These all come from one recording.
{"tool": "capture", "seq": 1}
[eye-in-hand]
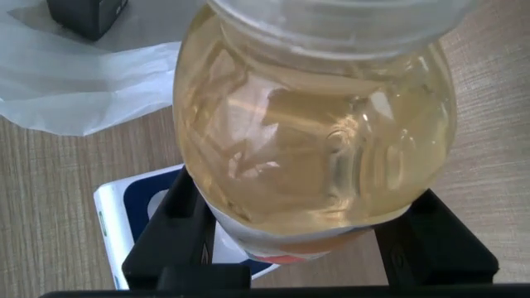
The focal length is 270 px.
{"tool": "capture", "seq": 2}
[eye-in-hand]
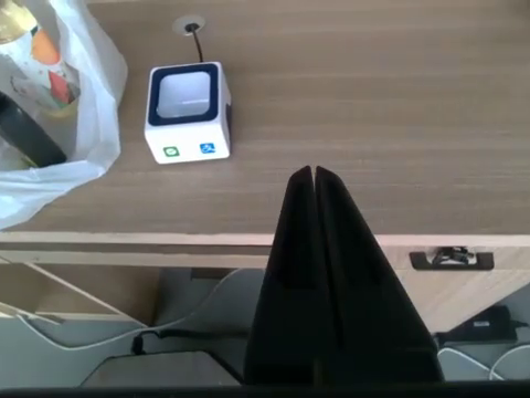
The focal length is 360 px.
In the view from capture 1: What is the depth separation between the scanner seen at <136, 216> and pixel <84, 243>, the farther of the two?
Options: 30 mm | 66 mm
30 mm
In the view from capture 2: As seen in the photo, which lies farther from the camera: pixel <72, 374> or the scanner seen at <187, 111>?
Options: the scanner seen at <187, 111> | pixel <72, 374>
pixel <72, 374>
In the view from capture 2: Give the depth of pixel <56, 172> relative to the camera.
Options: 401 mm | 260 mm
401 mm
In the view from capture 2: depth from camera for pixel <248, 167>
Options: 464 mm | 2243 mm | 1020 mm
464 mm
